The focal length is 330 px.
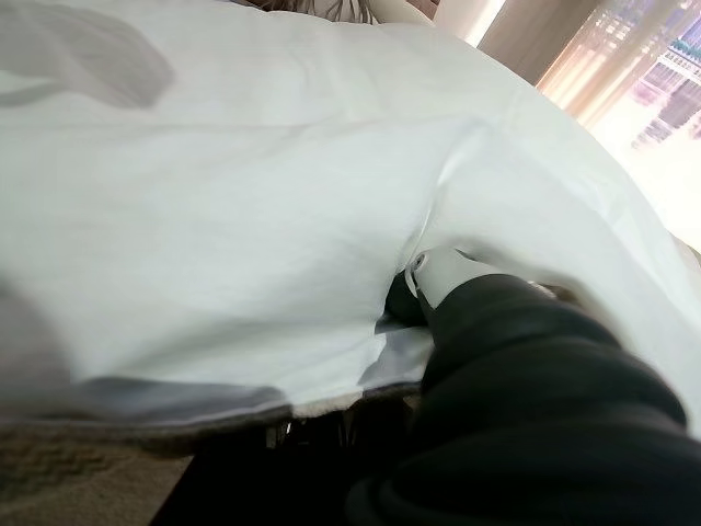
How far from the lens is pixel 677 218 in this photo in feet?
7.59

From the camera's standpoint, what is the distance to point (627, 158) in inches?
95.62

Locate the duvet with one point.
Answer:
[218, 196]
